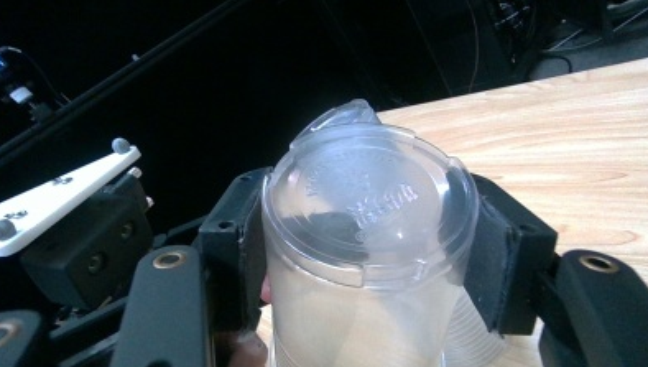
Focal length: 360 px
**How far apart, point to point, are the surface at 550,259 and the surface at 278,78?**
~52.9 inches.

**Going by depth from the camera, is the surface at 472,320 the nearer one relative to the surface at 166,109?**
Yes.

**In this picture, how far from the camera is the surface at 236,195?**
~3.5 inches.

**What's the z-distance of the surface at 183,89 from the camera?**
~44.2 inches.

**the surface at 278,78 or the surface at 550,259 nearer to camera**
The surface at 550,259.

**What depth does the camera see the surface at 166,86 at?**
~43.0 inches.

**How much is the distance from the surface at 166,86 to the surface at 166,109?**
~2.8 inches.

